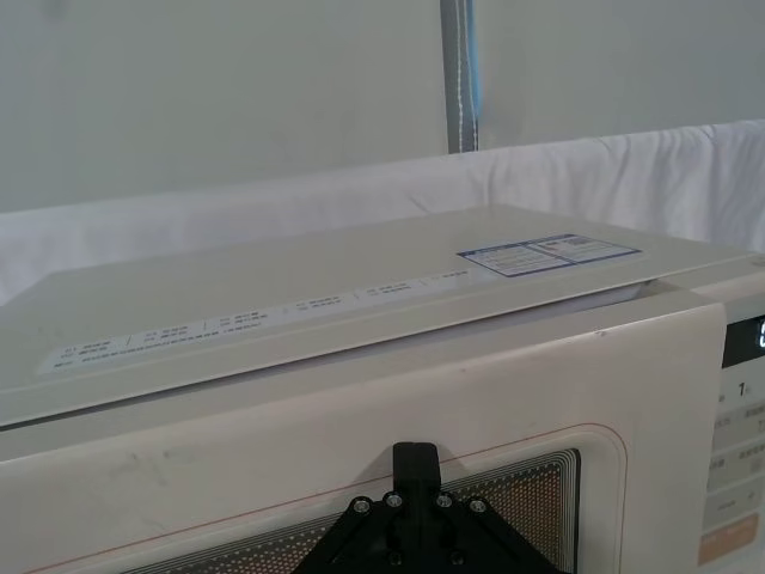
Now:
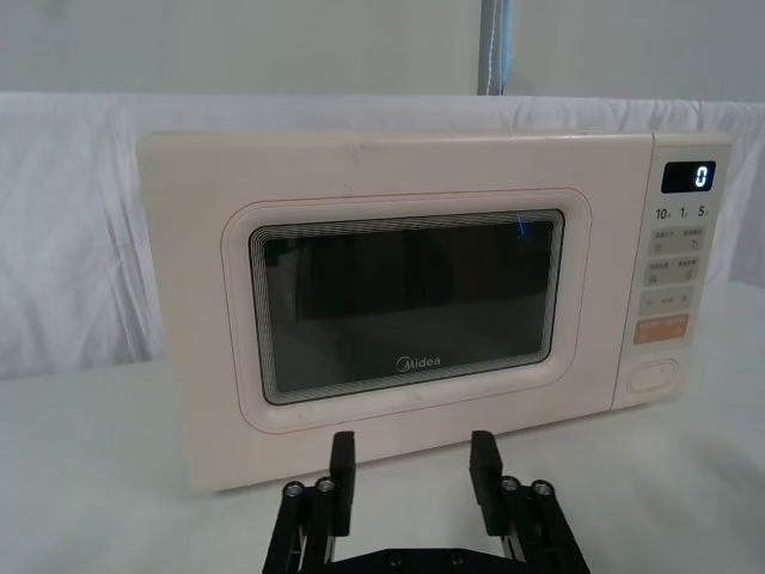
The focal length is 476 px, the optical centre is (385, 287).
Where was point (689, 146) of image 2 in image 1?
[747, 298]
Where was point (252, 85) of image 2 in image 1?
[177, 158]
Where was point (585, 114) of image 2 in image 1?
[576, 161]
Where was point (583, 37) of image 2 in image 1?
[566, 56]
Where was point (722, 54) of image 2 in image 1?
[728, 56]
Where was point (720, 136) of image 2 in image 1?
out of view
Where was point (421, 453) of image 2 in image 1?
out of view
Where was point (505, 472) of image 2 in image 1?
out of view
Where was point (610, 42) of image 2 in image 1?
[597, 58]
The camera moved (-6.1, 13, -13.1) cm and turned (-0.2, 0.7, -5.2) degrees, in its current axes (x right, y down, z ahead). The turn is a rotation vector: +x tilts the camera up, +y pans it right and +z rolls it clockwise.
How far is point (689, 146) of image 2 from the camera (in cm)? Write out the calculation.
In image 1: (747, 298)
Lens distortion: small
With the camera's turn undone = (747, 298) rotated by (0.2, -0.7, 5.2) degrees = (735, 328)
Shift in y = 328 - 146 = 182 px
Pixels from centre = 328 - 287 = 41 px
Depth = (focal length * move down - pixels from centre * move ahead) / shift = (476 * 13 - 41 * (-13.1)) / 182 = (6188 - (-537.1)) / 182 = 6725.1 / 182 = 37.0 cm
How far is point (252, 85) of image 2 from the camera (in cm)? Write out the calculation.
In image 1: (177, 158)
Lens distortion: small
With the camera's turn undone = (177, 158) rotated by (0.2, -0.7, 5.2) degrees = (183, 137)
Shift in x = 183 - 252 = -69 px
Pixels from centre = 183 - 385 = -202 px
Depth = (focal length * move right - pixels from centre * move ahead) / shift = (476 * (-6.1) - (-202) * (-13.1)) / (-69) = (-2903.6 - 2646.2) / (-69) = -5549.8 / (-69) = 80.4 cm
